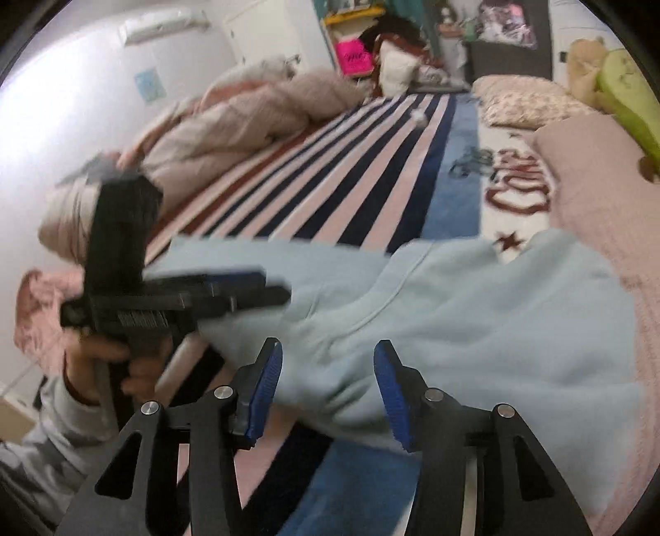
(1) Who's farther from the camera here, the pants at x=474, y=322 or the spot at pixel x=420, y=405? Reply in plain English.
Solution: The pants at x=474, y=322, I'd say.
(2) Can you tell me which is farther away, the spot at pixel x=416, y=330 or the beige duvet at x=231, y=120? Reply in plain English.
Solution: Farther: the beige duvet at x=231, y=120
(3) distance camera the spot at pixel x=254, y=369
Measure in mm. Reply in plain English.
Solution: Around 92 millimetres.
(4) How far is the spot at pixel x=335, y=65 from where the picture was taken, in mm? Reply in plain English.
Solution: Its depth is about 1997 millimetres.
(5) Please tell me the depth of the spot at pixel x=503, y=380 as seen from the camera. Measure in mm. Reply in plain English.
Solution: The camera is 120 millimetres from the spot at pixel x=503, y=380.
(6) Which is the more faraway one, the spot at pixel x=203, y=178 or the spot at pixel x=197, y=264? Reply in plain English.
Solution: The spot at pixel x=203, y=178 sits farther back.
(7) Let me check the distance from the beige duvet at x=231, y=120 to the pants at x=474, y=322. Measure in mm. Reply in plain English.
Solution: It comes to 754 millimetres.
